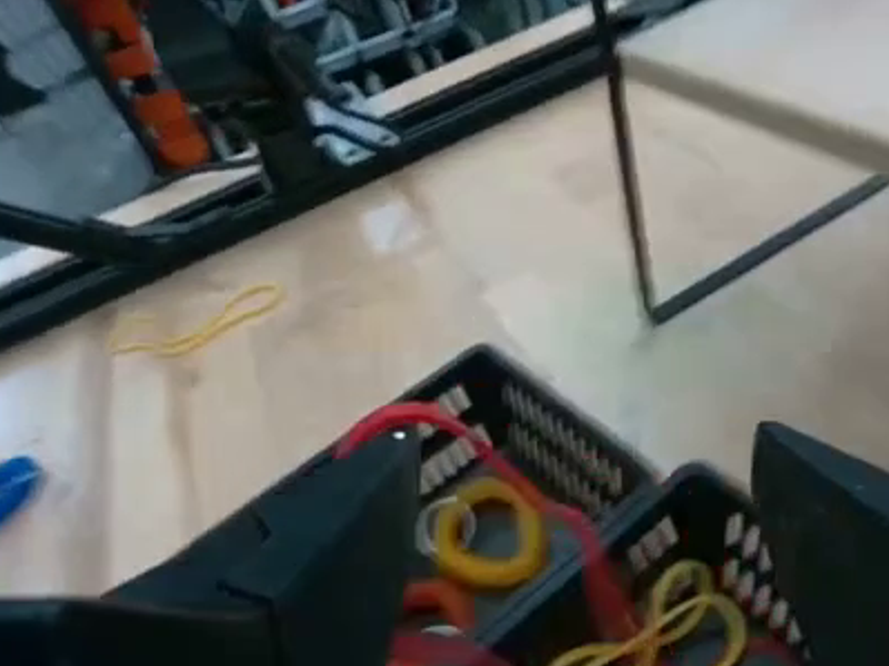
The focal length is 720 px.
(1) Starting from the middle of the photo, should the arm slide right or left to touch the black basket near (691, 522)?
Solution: Right.
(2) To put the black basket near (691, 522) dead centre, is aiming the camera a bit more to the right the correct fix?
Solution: Yes.
